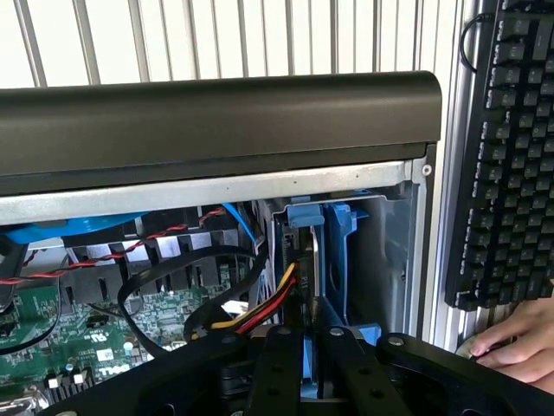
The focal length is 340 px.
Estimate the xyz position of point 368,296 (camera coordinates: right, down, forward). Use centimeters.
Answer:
(6.2, 5.8, 23.1)

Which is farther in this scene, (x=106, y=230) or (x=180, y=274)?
(x=180, y=274)

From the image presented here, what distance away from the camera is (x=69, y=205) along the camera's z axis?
132 mm

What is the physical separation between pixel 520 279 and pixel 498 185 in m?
0.121

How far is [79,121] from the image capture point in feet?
0.409

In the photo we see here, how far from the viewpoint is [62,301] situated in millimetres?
296

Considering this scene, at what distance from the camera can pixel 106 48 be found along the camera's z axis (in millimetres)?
270

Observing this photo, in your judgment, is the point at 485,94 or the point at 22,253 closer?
the point at 22,253

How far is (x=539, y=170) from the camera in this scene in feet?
1.095

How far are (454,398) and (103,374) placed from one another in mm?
335

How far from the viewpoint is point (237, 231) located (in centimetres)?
22.1

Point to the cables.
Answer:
(267, 310)

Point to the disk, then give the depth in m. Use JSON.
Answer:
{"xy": [312, 269], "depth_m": 0.179}

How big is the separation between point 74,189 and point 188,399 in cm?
9.1

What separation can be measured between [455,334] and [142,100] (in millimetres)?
438

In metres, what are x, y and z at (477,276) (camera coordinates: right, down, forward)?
(0.208, 0.067, 0.350)

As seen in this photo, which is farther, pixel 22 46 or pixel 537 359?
pixel 537 359

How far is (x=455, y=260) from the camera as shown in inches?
14.49

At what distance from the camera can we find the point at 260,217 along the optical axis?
218 millimetres
